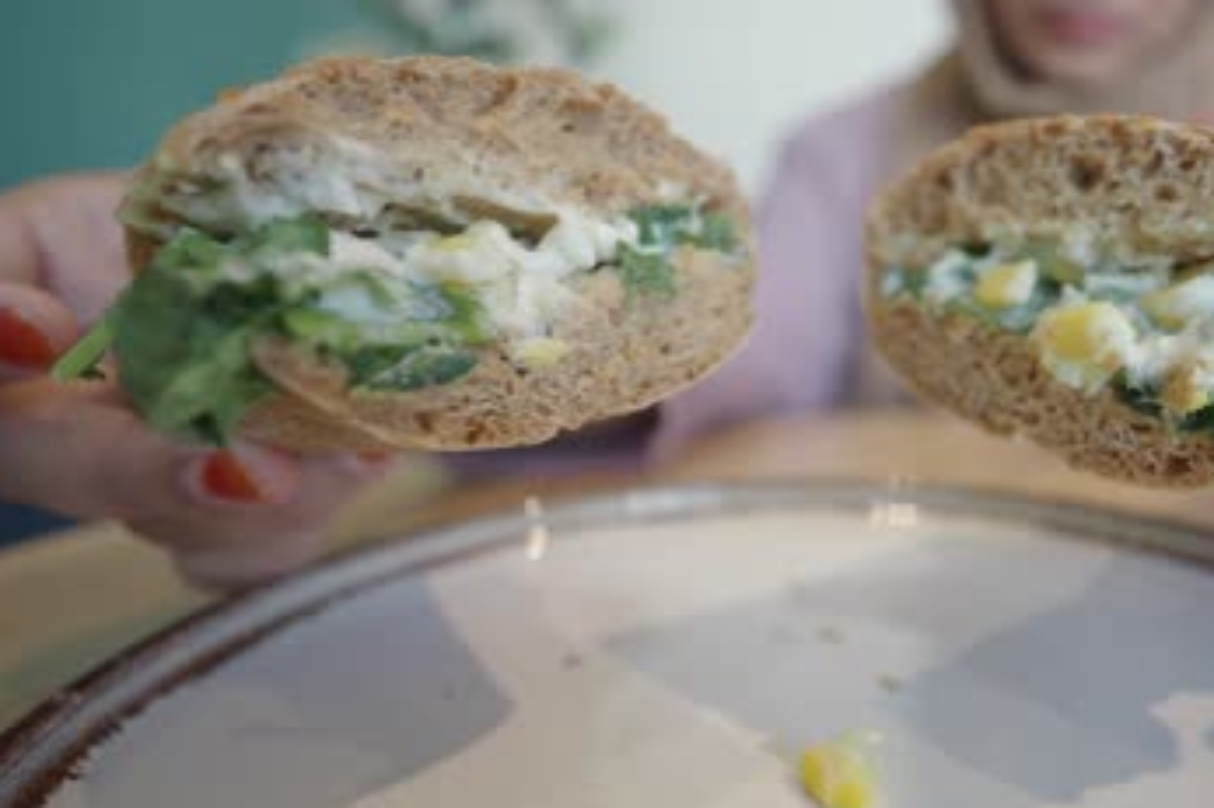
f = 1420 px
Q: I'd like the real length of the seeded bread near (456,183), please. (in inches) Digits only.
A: 3.7
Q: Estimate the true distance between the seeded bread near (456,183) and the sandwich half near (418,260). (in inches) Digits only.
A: 0.6
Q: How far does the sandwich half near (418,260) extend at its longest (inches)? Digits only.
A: 4.1
